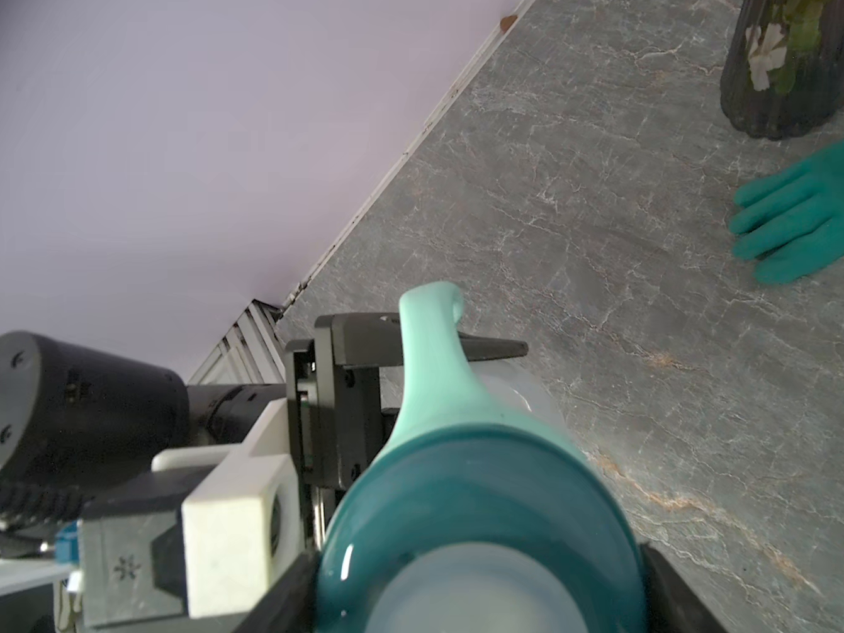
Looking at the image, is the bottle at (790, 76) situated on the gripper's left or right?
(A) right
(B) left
A
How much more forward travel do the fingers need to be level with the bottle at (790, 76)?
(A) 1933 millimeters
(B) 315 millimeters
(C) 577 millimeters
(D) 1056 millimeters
B
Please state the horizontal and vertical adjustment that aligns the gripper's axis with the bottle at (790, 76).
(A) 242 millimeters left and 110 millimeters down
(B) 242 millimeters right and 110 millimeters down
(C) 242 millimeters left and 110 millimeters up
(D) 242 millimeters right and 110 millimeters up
D
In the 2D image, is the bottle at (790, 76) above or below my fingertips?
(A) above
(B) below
A
